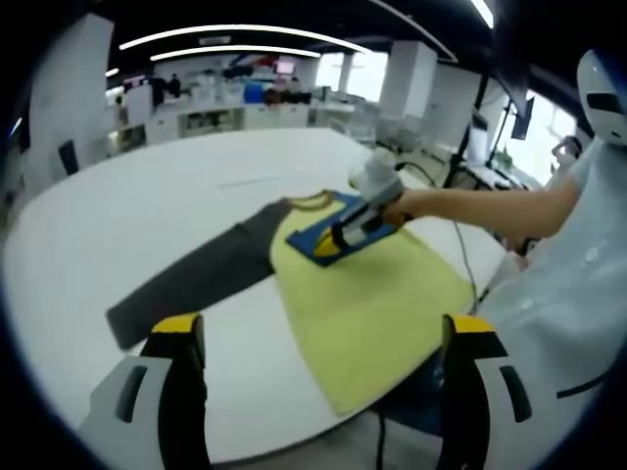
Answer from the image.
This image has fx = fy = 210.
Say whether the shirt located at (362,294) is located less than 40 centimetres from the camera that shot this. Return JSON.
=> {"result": true}
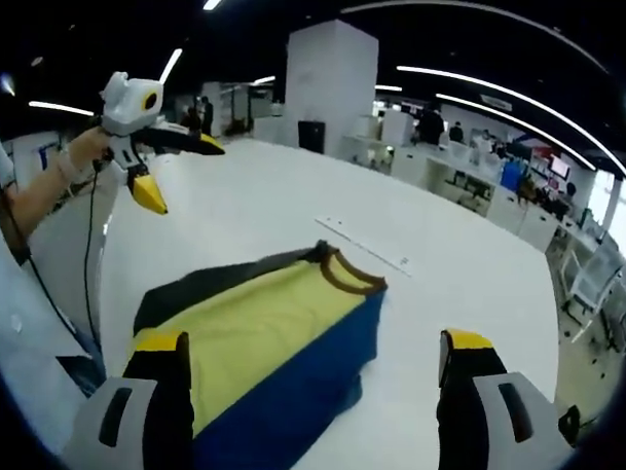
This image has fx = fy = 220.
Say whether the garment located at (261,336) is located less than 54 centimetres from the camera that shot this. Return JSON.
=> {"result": true}
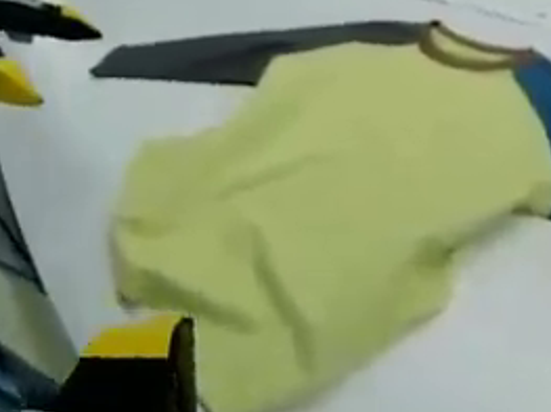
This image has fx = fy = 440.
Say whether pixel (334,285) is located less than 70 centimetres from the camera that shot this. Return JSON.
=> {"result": true}
